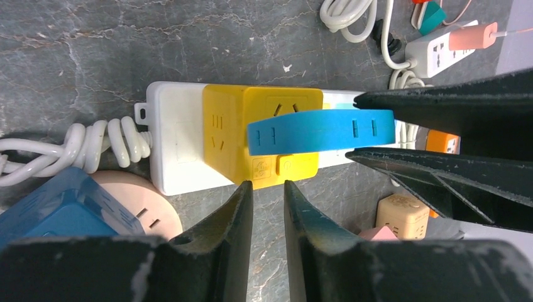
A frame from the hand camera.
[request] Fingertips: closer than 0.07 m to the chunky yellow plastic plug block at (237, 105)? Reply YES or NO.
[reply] YES
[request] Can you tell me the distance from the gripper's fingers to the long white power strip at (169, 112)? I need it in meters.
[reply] 0.083
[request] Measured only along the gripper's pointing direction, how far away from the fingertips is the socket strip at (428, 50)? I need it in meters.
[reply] 0.246
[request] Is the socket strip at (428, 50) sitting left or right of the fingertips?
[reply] right
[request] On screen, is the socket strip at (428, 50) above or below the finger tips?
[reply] above
